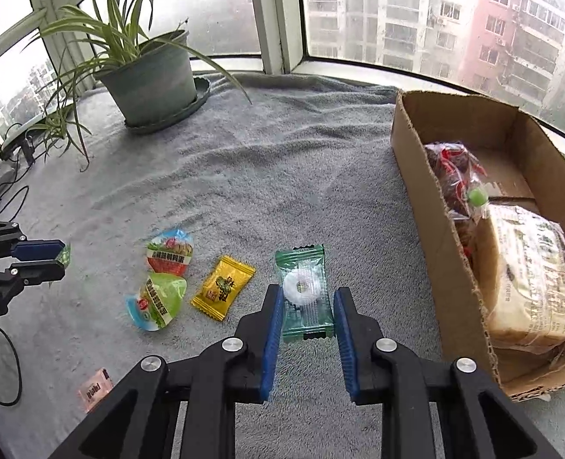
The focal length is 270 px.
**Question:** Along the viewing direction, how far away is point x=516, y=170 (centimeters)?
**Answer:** Maybe 20.6 centimeters.

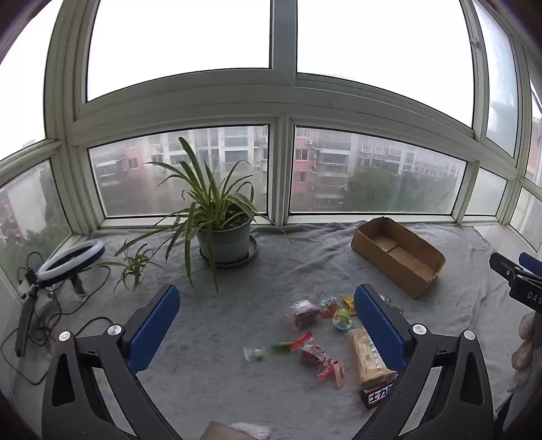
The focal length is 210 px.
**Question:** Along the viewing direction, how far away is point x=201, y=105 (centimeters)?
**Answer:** Maybe 42.9 centimeters.

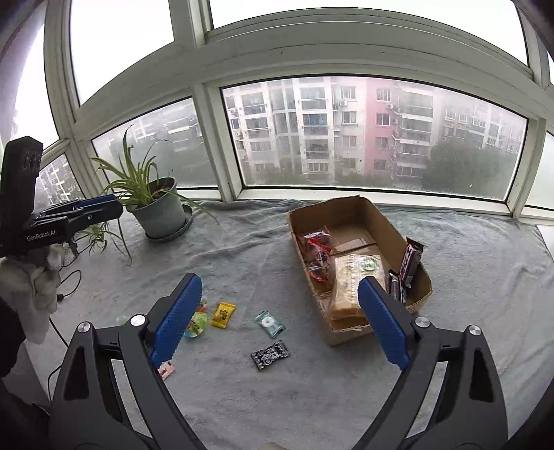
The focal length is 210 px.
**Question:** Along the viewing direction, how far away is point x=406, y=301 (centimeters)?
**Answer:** Maybe 28.1 centimeters.

